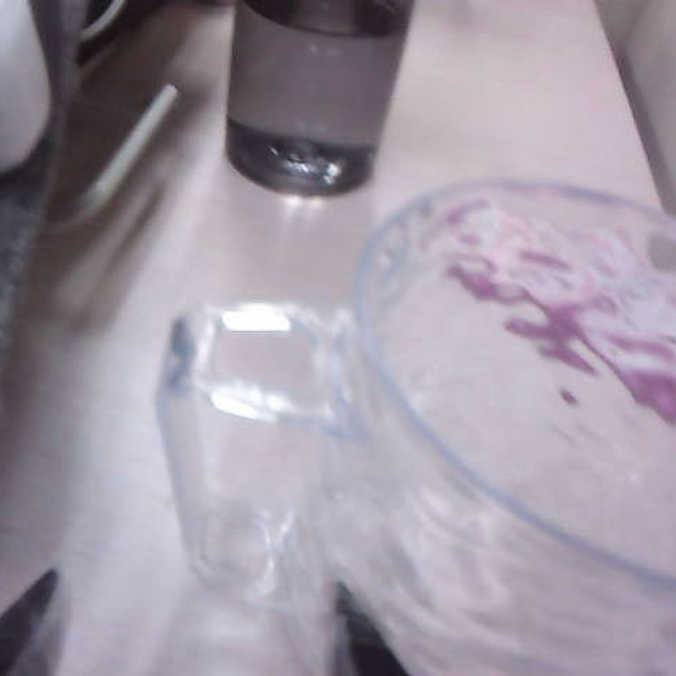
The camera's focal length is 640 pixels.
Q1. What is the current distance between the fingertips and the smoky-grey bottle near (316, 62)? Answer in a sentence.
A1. The gap between the jaw tips and the smoky-grey bottle near (316, 62) is about 0.207 m.

